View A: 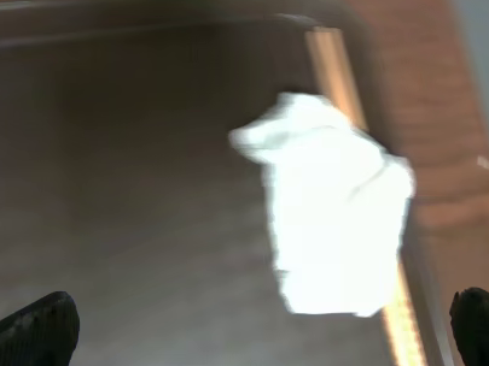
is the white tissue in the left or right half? right
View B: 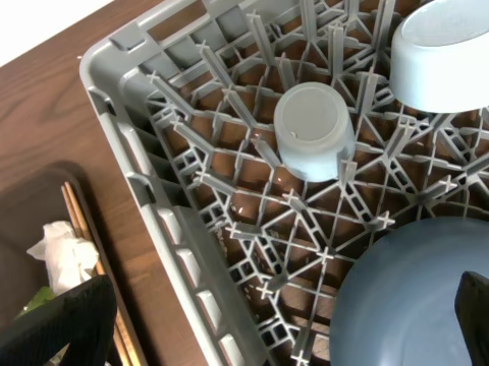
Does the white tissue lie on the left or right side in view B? left
